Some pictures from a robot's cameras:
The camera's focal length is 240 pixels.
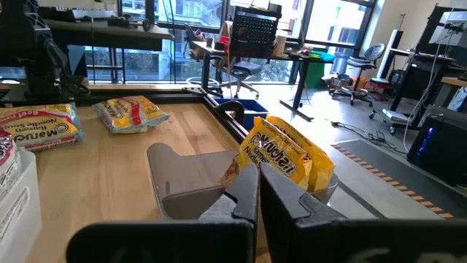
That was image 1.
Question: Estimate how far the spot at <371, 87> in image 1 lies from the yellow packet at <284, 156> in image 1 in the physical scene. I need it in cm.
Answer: About 488 cm apart.

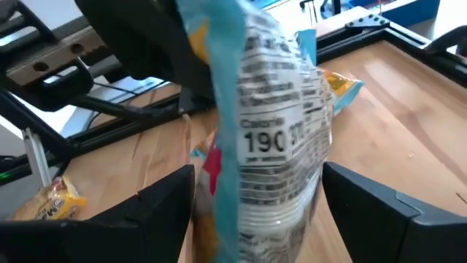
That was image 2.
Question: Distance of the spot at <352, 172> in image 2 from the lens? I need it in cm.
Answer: The spot at <352, 172> in image 2 sits about 9 cm away.

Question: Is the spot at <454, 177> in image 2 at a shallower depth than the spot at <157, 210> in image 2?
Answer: No

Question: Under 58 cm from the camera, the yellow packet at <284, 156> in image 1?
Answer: Yes

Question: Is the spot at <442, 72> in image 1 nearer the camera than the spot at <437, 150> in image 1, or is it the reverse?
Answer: It's the spot at <437, 150> in image 1.

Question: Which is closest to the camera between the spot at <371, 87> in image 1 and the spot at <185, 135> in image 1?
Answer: The nearer one is the spot at <185, 135> in image 1.

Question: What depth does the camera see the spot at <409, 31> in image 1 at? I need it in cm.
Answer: Estimated at 436 cm.

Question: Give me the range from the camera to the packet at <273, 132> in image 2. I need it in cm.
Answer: It's 6 cm away.

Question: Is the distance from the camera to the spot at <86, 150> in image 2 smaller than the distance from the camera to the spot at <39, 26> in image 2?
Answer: No

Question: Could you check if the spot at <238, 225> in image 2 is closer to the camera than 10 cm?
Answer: Yes

